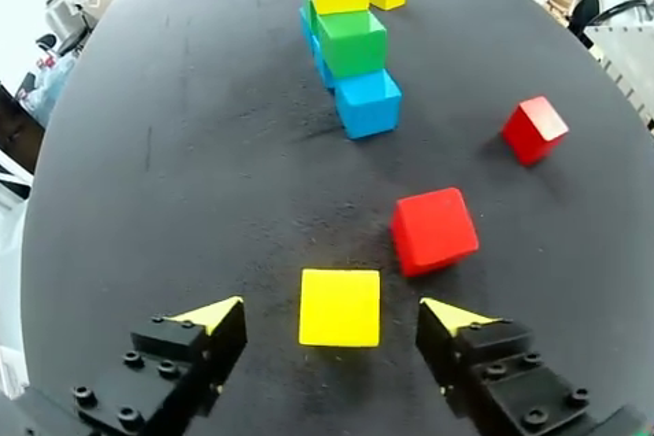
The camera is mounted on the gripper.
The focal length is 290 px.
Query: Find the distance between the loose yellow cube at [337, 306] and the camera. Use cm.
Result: Depth: 10.6 centimeters.
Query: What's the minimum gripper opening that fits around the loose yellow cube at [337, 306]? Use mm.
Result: 31 millimeters or so.
